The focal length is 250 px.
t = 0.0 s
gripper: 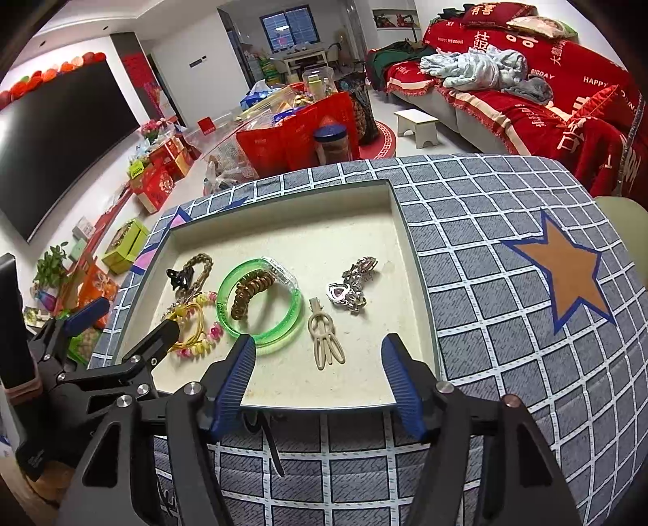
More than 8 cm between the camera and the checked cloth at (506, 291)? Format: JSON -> {"answer": true}
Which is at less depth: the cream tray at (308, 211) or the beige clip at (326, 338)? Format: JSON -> {"answer": "beige clip"}
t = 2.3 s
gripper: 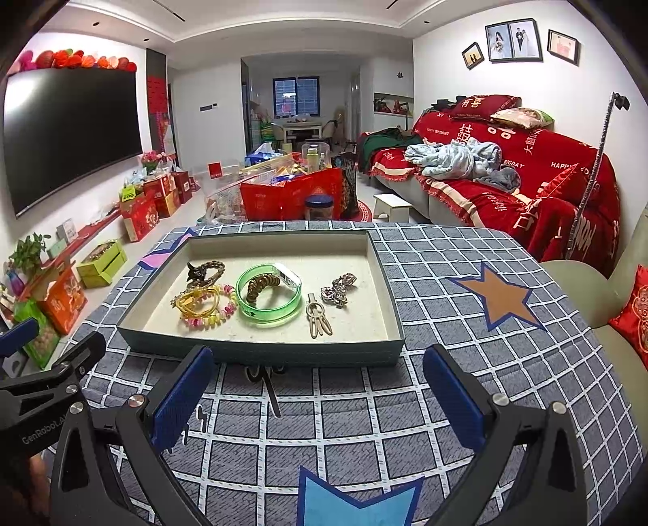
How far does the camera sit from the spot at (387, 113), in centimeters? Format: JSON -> {"answer_cm": 378.1}
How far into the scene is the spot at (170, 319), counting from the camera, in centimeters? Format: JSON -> {"answer_cm": 26.1}
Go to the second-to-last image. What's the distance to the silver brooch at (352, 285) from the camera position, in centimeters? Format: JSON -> {"answer_cm": 20.0}
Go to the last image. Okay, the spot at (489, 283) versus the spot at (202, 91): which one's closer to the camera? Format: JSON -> {"answer": "spot at (489, 283)"}
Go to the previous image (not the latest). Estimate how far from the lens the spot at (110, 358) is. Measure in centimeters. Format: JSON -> {"answer_cm": 23.3}
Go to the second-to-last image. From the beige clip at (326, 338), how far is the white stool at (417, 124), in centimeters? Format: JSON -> {"answer_cm": 154.0}
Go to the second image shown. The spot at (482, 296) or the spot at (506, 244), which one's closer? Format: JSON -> {"answer": "spot at (482, 296)"}
